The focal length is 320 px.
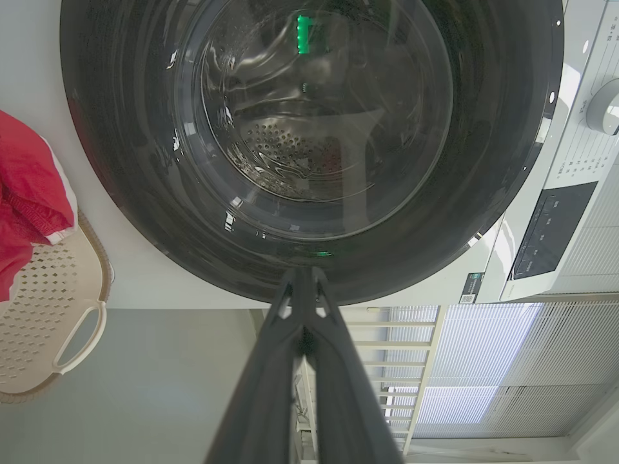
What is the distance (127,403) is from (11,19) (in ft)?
2.367

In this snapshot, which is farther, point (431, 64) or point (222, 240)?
point (222, 240)

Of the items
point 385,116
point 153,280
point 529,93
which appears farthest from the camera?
point 153,280

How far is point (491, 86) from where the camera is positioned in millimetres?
281

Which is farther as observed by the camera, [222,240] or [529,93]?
[222,240]

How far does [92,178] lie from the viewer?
1.264 ft

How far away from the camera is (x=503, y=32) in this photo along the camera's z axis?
0.250 m

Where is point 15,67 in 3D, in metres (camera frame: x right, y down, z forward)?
(-0.316, -0.176, 0.311)

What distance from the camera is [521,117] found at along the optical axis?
28.1 centimetres

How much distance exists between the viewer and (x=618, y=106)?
0.309m

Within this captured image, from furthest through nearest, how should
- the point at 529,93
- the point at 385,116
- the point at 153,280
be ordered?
the point at 153,280 > the point at 385,116 > the point at 529,93

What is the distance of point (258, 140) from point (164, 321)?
0.676 metres

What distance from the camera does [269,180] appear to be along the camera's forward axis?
401 mm

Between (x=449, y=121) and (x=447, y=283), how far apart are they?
0.252m

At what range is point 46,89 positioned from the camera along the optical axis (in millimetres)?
323

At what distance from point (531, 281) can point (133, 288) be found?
2.049 feet

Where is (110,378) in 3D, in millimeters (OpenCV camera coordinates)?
(-408, 302, 632)

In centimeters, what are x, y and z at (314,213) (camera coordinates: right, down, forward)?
(0.8, -2.4, 40.9)

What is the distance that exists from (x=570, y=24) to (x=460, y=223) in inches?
8.41

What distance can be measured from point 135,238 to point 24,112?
0.196m

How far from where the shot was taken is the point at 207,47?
1.031ft

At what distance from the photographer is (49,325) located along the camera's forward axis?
0.406m
